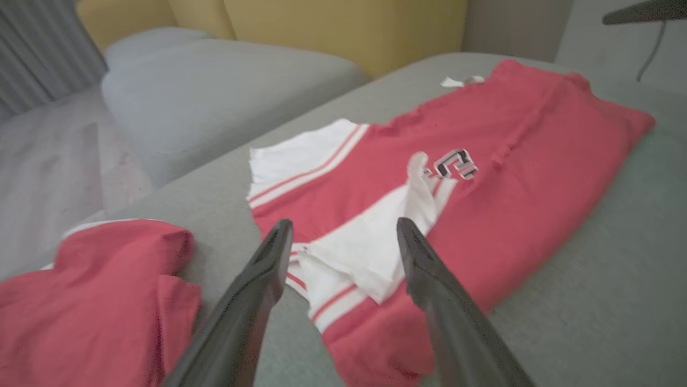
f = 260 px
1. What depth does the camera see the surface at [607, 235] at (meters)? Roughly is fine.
0.19
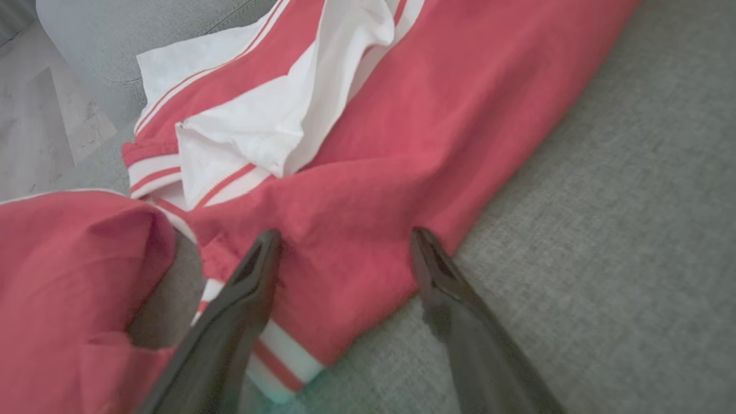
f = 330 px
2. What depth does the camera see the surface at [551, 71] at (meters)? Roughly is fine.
0.11
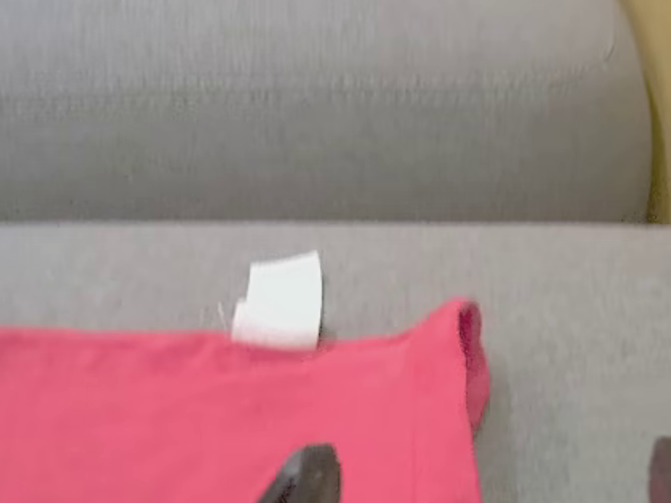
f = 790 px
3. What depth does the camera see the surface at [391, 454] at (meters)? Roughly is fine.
0.20
